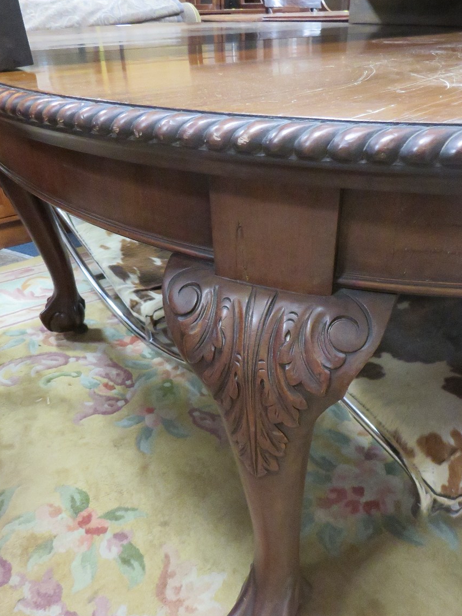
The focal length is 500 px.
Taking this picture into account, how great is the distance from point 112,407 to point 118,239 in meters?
0.29

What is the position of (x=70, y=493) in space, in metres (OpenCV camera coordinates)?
(-0.22, 0.26, 0.70)

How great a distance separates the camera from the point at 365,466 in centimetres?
74

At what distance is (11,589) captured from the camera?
58 cm

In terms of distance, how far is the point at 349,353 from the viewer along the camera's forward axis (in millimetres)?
309

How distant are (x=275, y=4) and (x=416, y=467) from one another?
2.06 meters

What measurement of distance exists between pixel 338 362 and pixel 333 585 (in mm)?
389

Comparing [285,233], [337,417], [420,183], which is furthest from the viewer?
[337,417]

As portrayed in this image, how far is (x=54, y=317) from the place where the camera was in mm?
1065

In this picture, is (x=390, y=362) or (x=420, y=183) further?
(x=390, y=362)

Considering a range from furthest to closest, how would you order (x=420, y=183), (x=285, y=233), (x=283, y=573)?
(x=283, y=573)
(x=285, y=233)
(x=420, y=183)

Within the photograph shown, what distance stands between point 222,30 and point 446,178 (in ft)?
2.80

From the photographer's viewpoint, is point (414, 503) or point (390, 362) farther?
point (414, 503)

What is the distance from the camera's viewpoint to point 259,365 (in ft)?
1.07

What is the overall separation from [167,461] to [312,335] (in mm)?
515

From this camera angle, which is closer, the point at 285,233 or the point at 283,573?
the point at 285,233

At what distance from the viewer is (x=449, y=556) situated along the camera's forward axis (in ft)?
1.96

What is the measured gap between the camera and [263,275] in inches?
12.5

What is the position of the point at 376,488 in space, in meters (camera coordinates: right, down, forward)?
(0.20, 0.25, 0.70)

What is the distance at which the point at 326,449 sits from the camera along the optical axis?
2.54 ft

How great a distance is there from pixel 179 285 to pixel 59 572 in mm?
443

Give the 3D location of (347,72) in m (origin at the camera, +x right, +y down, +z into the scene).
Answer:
(0.09, -0.19, 0.42)

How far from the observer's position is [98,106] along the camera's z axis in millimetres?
306
